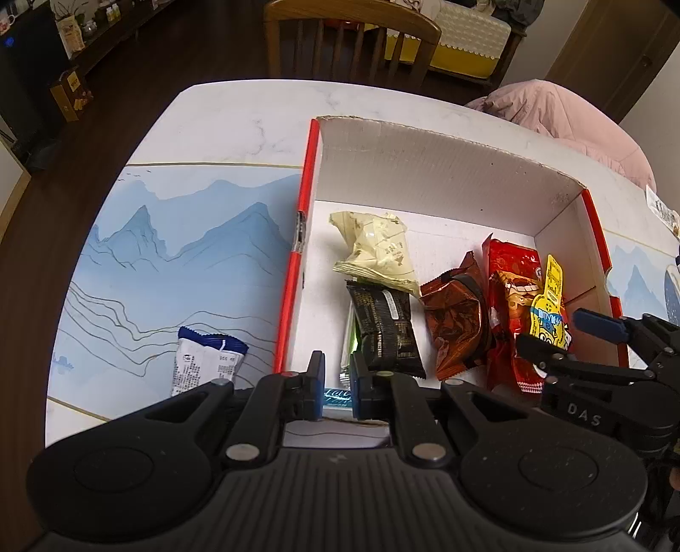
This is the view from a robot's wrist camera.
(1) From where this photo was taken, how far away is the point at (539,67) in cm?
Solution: The point at (539,67) sits about 138.2 cm away.
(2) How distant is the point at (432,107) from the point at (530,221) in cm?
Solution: About 23.3 cm apart.
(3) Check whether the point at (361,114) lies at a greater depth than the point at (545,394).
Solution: Yes
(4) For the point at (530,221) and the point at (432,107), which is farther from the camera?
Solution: The point at (432,107), it's more distant.
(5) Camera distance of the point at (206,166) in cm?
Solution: Approximately 32.7 cm.
